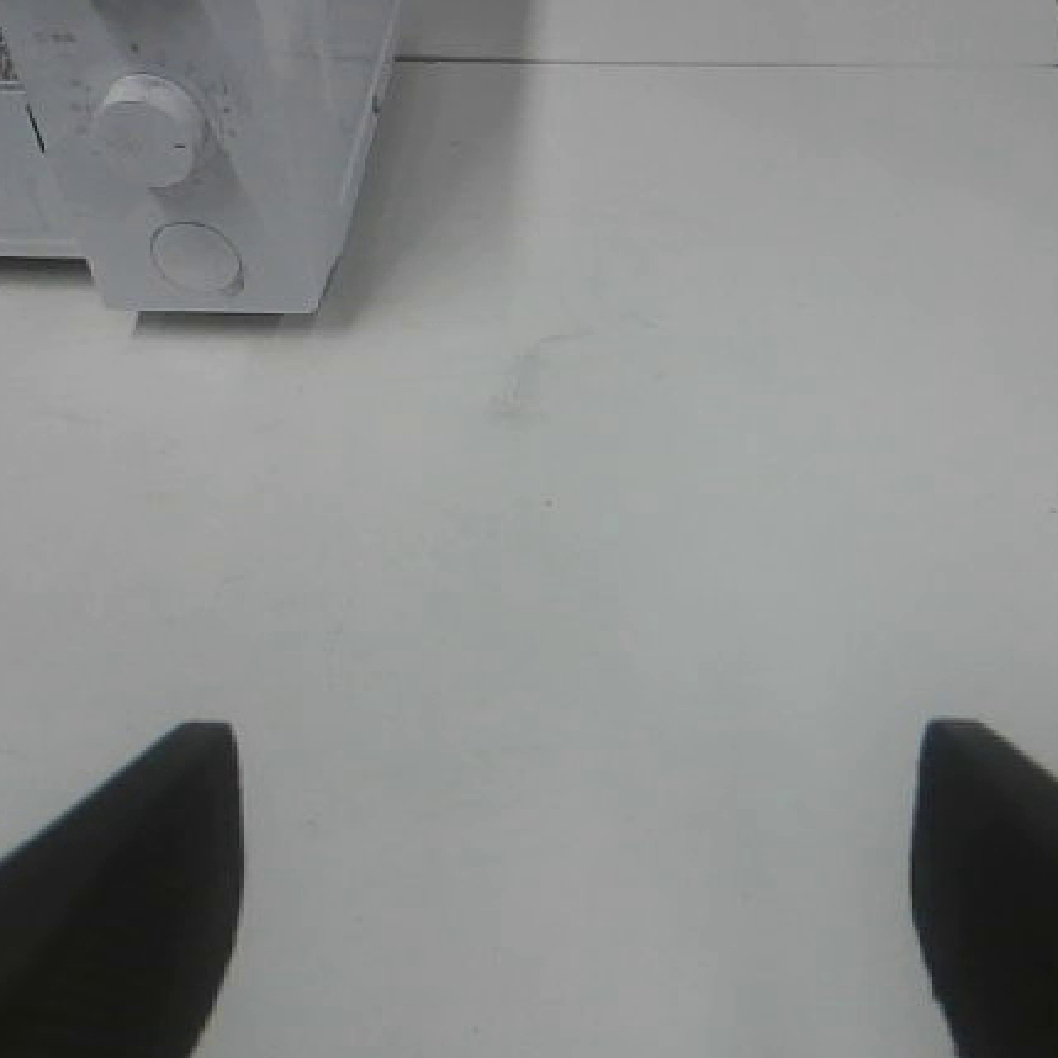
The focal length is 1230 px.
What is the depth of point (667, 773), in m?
0.40
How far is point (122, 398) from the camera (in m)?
0.52
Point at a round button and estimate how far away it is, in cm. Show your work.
Position in the image: (193, 255)
Endpoints: (154, 258), (237, 258)
Apparent size = 237 - 154 = 83 px
Real size ≈ 3.4 cm
Distance from the camera = focal length · real size / apparent size = 1230 · 3.4 / 83 = 50.4 cm
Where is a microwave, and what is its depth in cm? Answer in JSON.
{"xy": [149, 112], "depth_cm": 44.1}
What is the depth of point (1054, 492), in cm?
48.3
